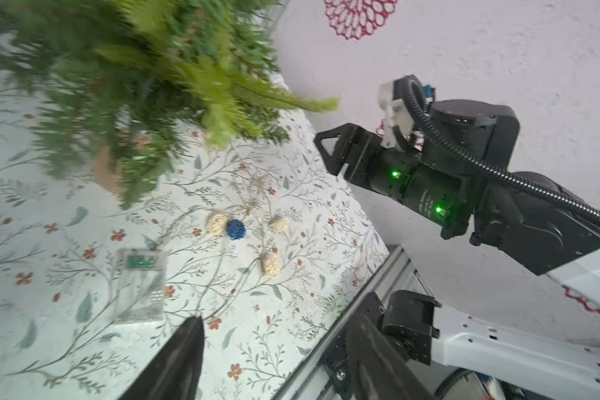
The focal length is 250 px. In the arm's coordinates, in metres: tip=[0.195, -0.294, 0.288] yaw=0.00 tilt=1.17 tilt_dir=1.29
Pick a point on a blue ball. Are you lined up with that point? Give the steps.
Blue ball: pixel (235, 227)
Going straight down, the gripper lands at: (145, 362)
Offset right in the picture ≈ 0.080 m
Offset up in the picture ≈ 0.171 m
Picture right, in the arm's axes = (cos(yaw), sin(yaw)) = (cos(0.00), sin(0.00)) = (1.000, 0.000)
Picture up, in the arm's axes = (-sin(yaw), cos(yaw)) = (0.000, 1.000)
Move = offset right · picture right + offset up · picture up = 0.080 · (1.000, 0.000) + 0.171 · (0.000, 1.000) = (0.080, 0.171) m
Goal = tip + move = (0.195, -0.294) + (0.080, 0.171) = (0.275, -0.123) m
Distance to move = √(0.080² + 0.171²) = 0.189 m
Lined up (within 0.02 m)? 0.189 ≥ 0.02, so no
